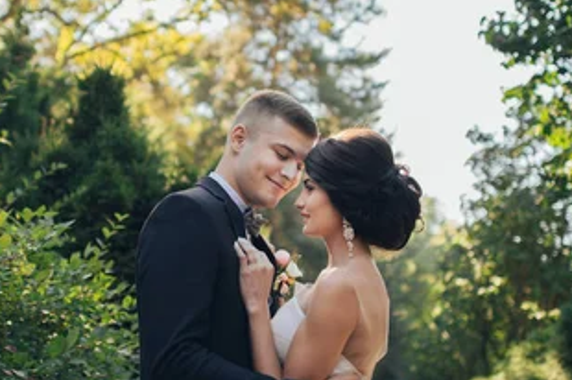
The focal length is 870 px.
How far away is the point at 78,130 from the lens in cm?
1017

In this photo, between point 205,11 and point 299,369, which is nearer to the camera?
point 299,369

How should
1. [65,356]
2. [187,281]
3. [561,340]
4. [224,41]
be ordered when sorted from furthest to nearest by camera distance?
[224,41] → [561,340] → [65,356] → [187,281]

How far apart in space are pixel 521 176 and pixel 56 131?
23.1 meters

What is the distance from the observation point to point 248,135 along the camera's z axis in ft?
11.6

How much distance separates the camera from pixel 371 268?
3532 mm

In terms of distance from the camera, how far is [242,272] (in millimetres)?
3131

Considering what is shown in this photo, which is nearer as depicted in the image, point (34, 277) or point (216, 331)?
point (216, 331)

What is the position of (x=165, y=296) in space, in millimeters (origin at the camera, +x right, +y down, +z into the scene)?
(-409, 358, 2925)

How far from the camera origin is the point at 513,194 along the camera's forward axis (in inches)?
1171

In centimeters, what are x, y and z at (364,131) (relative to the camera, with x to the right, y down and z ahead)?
(32, -25, 369)

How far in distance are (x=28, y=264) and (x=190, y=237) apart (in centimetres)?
207

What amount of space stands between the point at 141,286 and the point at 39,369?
1.61 m

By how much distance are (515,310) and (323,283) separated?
31.2 metres

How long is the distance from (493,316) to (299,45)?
12964mm

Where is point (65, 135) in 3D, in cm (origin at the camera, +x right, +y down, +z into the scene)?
(-257, -63, 990)

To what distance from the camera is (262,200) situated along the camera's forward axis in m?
3.47

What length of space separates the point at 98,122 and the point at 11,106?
2751mm

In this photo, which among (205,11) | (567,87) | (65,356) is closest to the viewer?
(65,356)

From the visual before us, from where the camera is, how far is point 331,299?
326cm

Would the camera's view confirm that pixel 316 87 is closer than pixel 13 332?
No

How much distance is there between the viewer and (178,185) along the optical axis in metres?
9.86

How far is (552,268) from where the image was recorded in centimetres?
2867
